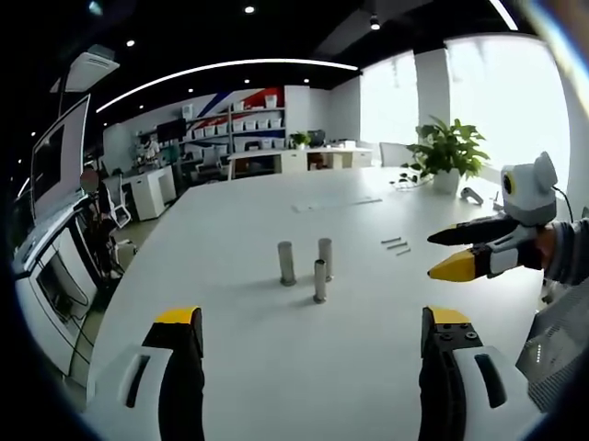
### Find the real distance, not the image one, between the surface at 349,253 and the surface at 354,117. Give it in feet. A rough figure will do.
15 ft

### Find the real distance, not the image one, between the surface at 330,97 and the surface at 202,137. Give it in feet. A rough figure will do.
12 ft

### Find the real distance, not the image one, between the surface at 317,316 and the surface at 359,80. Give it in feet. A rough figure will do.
16 ft

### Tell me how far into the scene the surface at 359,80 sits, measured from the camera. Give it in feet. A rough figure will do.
11 ft

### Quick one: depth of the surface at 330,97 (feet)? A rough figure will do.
16 ft

